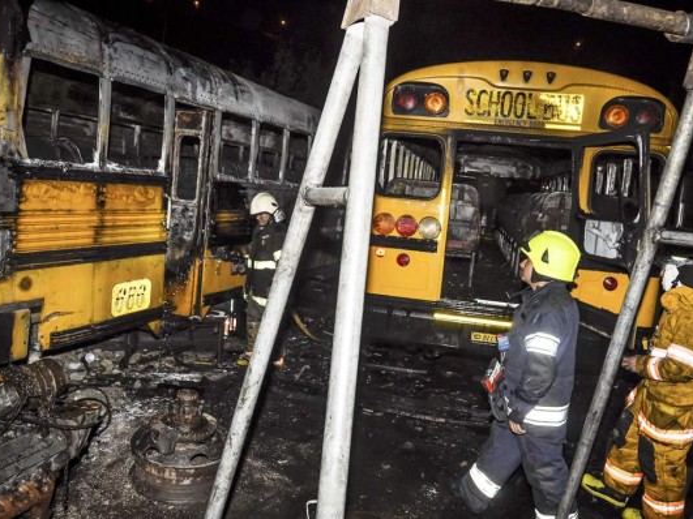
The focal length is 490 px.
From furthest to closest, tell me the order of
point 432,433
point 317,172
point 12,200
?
point 432,433, point 12,200, point 317,172

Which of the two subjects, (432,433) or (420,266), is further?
(420,266)

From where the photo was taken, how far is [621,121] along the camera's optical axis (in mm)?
4880

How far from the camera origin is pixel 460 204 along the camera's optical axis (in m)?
7.42

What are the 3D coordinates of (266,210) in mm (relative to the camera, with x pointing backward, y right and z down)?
(-5847, -935, -576)

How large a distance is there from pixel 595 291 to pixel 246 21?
17713mm

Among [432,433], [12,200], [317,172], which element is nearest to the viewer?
[317,172]

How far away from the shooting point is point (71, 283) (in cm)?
438

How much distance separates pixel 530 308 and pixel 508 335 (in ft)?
0.80

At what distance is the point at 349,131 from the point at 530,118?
6.13 metres

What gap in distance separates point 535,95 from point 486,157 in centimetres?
437

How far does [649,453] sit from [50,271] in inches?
186

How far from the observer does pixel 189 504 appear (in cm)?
334

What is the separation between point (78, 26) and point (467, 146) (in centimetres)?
598

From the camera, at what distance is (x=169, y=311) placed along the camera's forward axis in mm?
5759

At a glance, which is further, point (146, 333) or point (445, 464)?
point (146, 333)

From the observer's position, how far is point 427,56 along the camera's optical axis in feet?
78.1

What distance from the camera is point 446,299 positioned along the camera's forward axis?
546 cm

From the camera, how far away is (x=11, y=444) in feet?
8.98

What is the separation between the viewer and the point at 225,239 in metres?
6.25

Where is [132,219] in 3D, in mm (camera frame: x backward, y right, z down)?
(-4968, -2126, -396)

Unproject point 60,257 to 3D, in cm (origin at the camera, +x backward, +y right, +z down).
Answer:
(-424, -242, -2)
